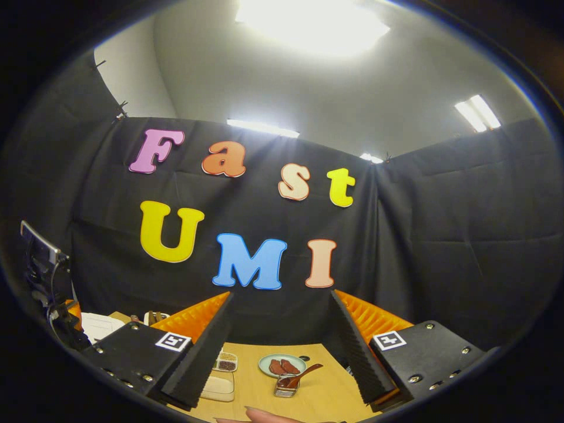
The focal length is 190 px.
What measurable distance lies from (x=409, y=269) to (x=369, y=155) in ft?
10.04

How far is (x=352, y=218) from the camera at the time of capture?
3.647 feet

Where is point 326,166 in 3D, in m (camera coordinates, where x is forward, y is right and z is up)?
(1.171, 0.285, 0.329)

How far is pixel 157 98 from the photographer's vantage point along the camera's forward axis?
1767 millimetres

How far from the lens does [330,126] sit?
8.679 feet

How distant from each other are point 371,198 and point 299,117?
6.887 ft

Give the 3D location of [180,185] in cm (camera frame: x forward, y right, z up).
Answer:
(85.6, -51.2, 14.8)

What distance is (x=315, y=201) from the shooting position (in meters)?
1.07

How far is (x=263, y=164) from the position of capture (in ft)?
3.40

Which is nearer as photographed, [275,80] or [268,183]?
[268,183]

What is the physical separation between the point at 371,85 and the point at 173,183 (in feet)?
7.91

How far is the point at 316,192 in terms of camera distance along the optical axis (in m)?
1.09

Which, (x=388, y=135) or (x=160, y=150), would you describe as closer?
(x=160, y=150)

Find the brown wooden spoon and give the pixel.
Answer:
(301, 373)

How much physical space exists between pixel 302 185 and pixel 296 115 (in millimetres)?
2077

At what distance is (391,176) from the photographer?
110.9cm

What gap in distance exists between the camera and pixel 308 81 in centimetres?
181.0

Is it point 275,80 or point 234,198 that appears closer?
point 234,198
